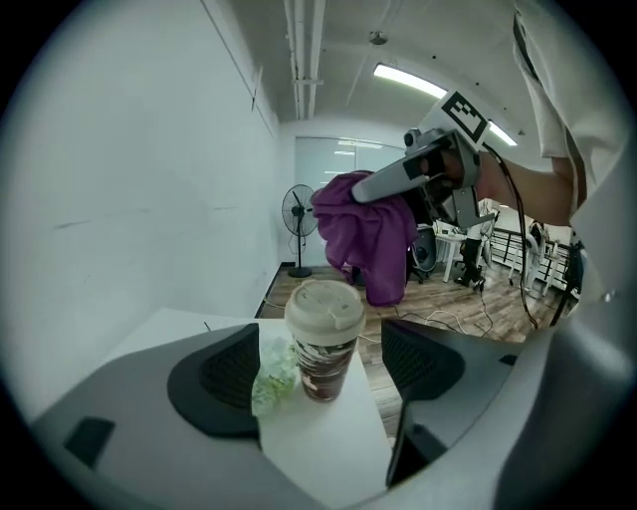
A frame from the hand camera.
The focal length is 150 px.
I want to know how far the cup at (x=323, y=338) is from the camera. (in m) Answer in JSON.

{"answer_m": 0.13}

I want to know how far the point at (x=229, y=282) is from the camera. (in m) Answer in JSON.

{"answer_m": 0.90}

I want to know how far the point at (x=345, y=150) is from the camera. (in m) Answer in JSON.

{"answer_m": 2.37}

I want to know how far the point at (x=210, y=307) is from the camera. (in m) Answer in JSON.

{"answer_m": 0.67}

